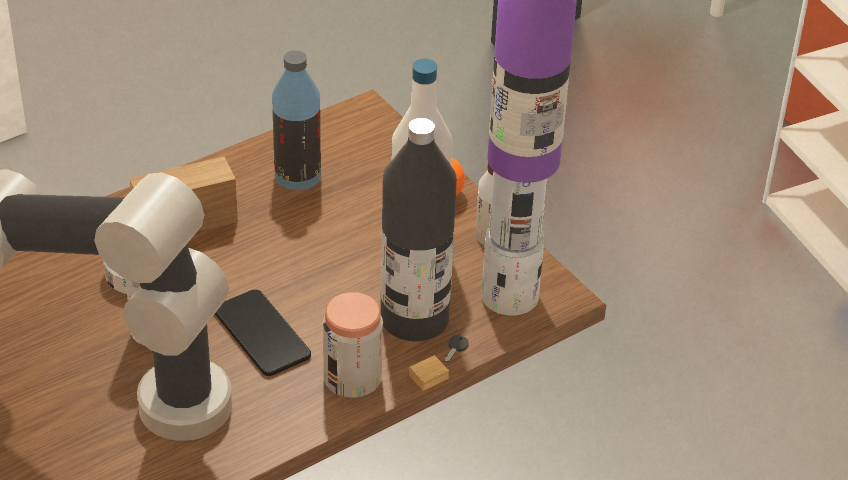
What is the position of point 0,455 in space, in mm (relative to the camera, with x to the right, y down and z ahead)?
(-495, 252, 2154)

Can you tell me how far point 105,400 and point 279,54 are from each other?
5.609 ft

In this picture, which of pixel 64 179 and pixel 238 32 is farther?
pixel 238 32

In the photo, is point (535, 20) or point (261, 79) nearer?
point (535, 20)

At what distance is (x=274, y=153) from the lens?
2.50 m

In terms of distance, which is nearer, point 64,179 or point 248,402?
point 248,402

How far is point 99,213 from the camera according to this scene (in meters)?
2.03

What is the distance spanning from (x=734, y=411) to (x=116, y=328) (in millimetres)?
1233

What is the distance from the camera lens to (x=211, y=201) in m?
2.43

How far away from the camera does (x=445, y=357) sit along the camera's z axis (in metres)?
2.29

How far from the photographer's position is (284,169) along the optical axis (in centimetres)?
250.0

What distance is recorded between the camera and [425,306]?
2.27 metres

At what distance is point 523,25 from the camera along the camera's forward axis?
2037 mm

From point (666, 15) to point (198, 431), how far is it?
209.2cm

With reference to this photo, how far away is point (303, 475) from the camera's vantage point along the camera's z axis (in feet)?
9.81

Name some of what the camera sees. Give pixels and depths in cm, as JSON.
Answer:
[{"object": "block", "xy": [428, 372], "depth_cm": 225.0}, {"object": "jar", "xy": [352, 345], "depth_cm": 217.0}]

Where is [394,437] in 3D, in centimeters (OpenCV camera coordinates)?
(-4.9, 32.8, 305.7)

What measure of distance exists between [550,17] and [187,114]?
175.3 cm
